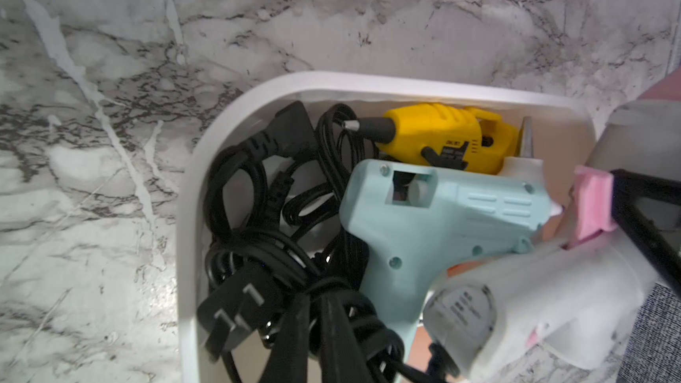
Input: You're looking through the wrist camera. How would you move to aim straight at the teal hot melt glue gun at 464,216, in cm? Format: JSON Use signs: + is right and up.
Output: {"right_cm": 6.4, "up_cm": 1.7}
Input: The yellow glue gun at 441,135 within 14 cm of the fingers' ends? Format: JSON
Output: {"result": true}
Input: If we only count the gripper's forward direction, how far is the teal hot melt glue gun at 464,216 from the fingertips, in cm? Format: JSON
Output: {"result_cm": 2.6}
